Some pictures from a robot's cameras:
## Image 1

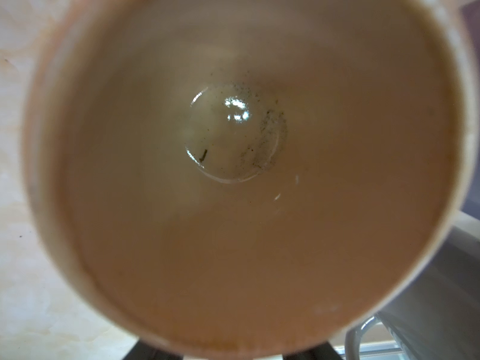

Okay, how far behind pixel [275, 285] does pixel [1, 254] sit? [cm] approximately 6.5 centimetres
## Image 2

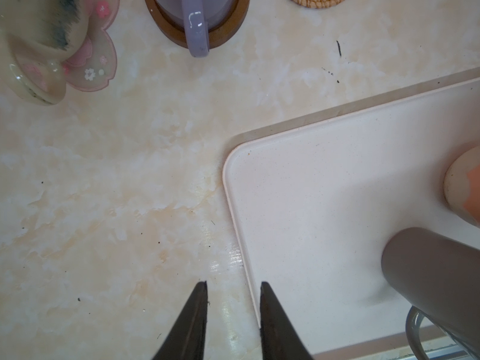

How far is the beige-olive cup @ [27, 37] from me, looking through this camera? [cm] approximately 14.5 centimetres
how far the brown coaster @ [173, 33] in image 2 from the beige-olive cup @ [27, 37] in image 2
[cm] approximately 11.6 centimetres
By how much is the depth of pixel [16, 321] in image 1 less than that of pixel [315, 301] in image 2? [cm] 10.2 centimetres
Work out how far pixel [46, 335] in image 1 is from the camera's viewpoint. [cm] approximately 16.2 centimetres
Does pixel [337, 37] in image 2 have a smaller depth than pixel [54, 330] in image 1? no
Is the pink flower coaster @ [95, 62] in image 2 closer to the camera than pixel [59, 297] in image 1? no
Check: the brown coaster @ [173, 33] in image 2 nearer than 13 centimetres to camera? no
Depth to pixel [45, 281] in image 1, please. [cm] approximately 14.4 centimetres
